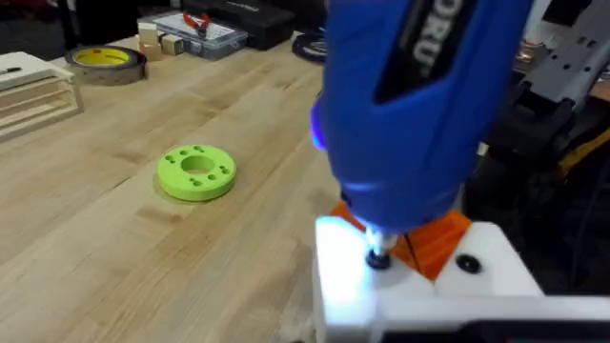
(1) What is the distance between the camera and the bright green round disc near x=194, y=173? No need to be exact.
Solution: around 0.42 meters
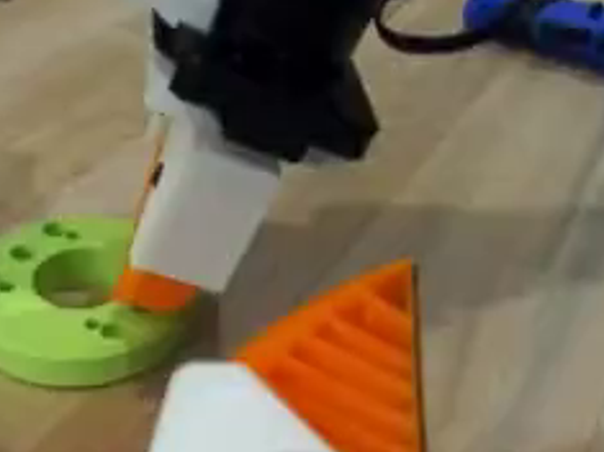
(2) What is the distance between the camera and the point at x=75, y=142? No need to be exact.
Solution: around 0.51 meters
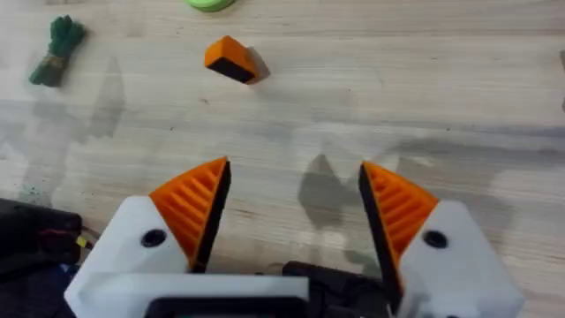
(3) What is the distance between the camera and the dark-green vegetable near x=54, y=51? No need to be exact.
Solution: around 0.43 meters
